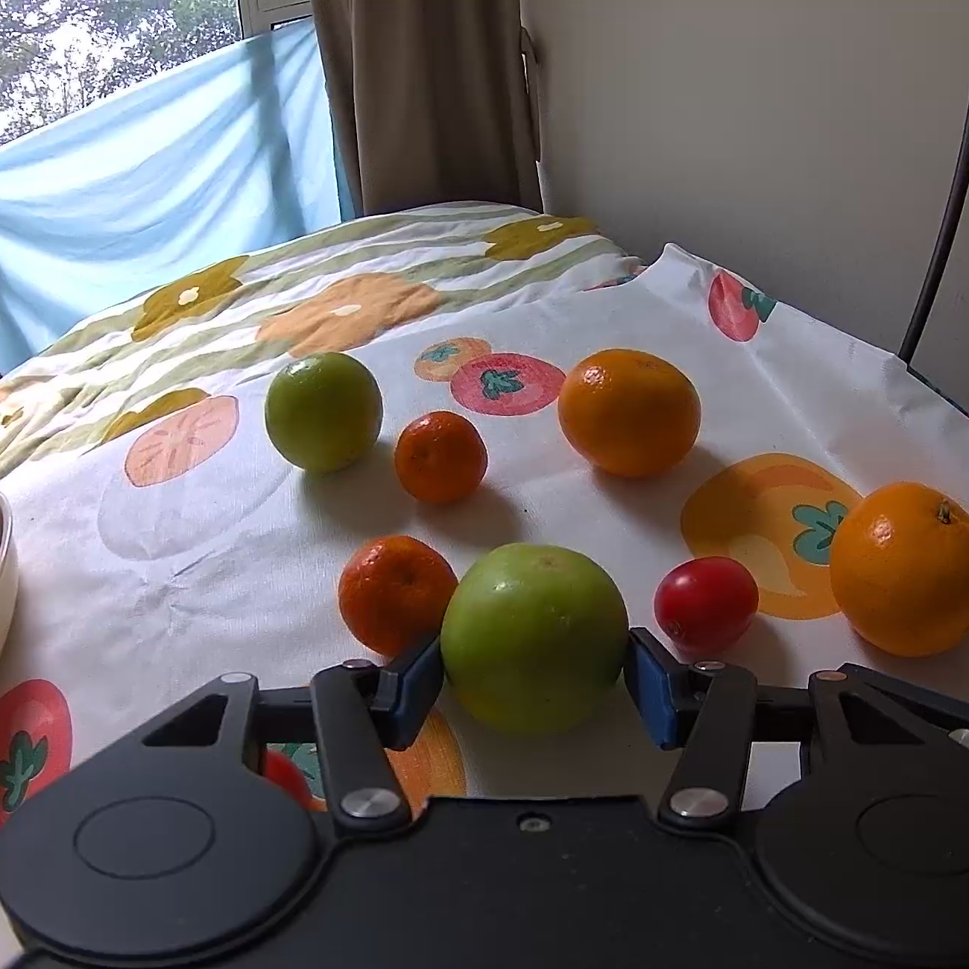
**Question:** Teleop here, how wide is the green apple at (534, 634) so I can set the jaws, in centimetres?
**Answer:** 4.6 cm.

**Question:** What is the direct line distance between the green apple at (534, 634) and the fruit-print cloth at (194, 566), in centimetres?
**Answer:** 16.8 cm.

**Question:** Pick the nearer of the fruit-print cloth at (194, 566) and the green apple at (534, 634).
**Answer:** The green apple.

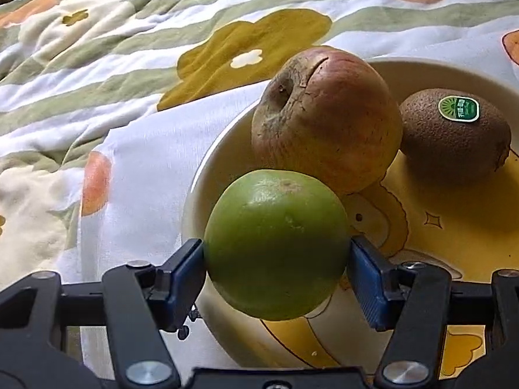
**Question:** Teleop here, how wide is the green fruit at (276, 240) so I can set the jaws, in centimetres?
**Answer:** 4.6 cm.

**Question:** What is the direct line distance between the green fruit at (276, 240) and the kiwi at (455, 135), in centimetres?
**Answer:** 11.3 cm.

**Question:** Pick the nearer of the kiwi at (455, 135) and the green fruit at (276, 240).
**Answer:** The green fruit.

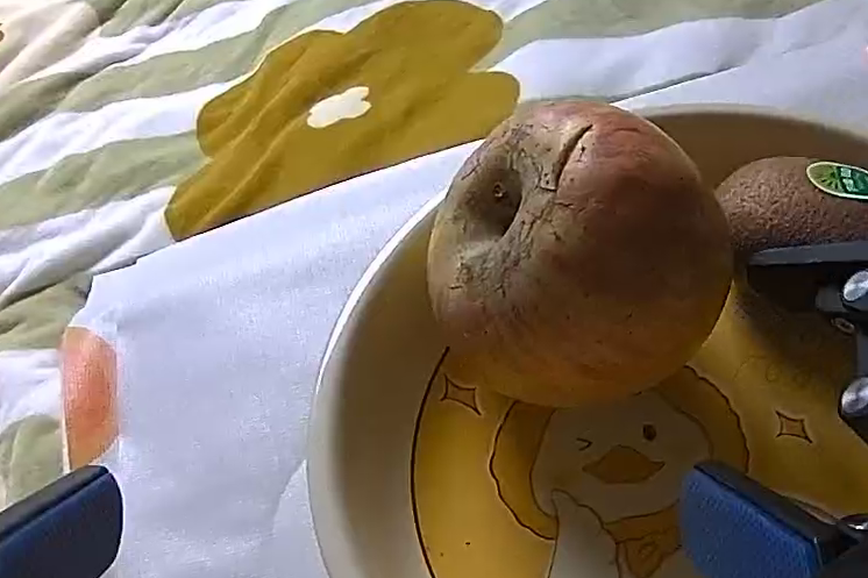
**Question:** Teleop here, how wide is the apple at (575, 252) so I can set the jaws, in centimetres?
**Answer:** 6.8 cm.

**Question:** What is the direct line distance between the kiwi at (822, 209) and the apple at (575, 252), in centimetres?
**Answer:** 7.5 cm.

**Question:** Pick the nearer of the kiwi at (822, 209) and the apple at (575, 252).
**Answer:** The apple.

